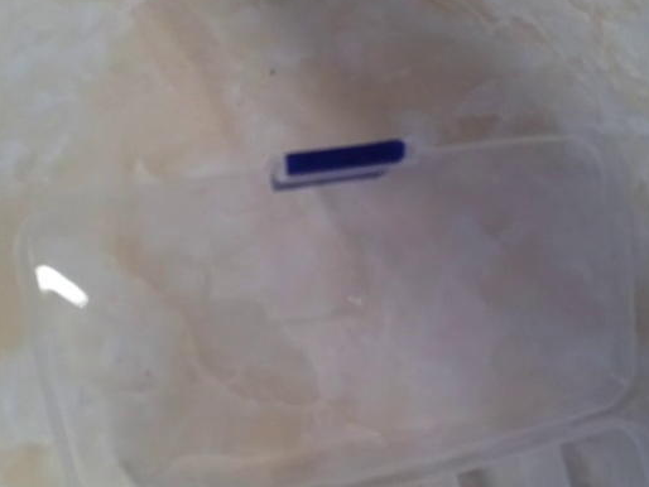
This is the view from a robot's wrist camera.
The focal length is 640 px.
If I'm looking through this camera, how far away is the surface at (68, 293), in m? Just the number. 0.151
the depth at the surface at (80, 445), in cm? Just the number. 13.9
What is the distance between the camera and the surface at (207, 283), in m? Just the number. 0.157
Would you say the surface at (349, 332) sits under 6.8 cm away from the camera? no
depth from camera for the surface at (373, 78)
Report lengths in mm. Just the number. 187
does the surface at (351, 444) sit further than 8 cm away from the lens yes
